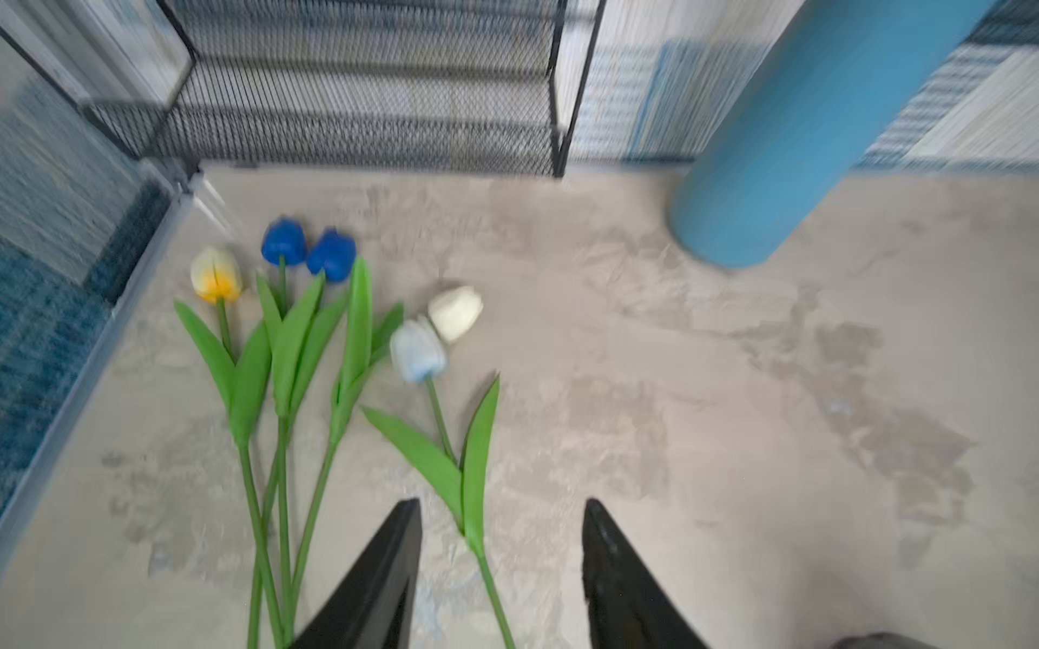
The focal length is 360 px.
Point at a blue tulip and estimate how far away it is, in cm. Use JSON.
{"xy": [333, 255], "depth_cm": 29.8}
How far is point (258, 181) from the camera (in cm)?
37.9
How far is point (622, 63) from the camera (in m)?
0.35
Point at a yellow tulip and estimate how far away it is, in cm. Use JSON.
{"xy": [214, 266], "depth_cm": 28.7}
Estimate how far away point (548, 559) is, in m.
0.23
